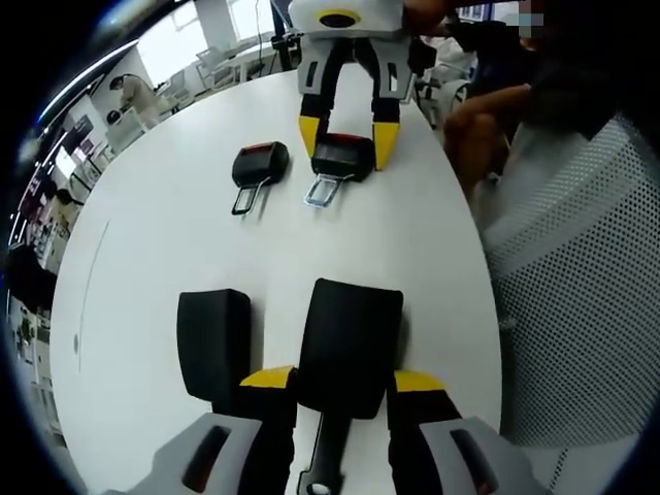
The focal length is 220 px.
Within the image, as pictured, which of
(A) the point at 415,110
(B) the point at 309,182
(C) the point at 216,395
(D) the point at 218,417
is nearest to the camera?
(D) the point at 218,417

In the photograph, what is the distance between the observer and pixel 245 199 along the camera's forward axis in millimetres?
188

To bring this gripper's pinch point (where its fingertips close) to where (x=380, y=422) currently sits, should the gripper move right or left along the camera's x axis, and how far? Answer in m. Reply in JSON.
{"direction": "right", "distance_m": 0.022}

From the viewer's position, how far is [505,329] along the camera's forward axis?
142 millimetres

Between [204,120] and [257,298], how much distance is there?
40.0 centimetres

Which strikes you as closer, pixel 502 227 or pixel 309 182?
pixel 502 227

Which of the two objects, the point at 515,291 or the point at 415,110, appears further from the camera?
the point at 415,110

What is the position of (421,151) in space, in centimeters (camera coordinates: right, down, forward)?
(8.7, -12.1, 20.3)

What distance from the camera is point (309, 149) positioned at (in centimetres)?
19.1

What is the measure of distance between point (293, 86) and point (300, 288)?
39.8cm

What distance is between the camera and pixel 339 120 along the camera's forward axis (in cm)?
23.6

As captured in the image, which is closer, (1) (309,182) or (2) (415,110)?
(1) (309,182)

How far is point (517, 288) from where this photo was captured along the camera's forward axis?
13.4 centimetres

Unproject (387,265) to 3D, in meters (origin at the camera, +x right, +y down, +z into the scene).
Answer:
(0.033, 0.002, 0.155)

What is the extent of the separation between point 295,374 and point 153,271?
19.3cm

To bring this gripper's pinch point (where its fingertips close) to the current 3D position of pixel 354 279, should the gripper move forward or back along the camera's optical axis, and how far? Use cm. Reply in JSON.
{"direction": "forward", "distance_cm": 3.7}

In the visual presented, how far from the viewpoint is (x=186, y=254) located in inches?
6.82

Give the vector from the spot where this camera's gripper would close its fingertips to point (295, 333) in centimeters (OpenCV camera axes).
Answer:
(-3.4, -1.1, 2.5)

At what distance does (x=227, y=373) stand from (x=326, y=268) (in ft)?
0.327

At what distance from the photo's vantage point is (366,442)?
0.353 ft

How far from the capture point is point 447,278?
0.148 metres

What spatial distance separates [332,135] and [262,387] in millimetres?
202

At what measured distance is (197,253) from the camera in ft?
0.565

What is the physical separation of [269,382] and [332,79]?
0.240 m

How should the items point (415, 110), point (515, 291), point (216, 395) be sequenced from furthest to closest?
point (415, 110) > point (515, 291) > point (216, 395)

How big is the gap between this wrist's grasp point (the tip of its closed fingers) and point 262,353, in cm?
6.2

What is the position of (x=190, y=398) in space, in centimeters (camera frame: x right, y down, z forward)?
(-12.2, 11.0, 12.1)
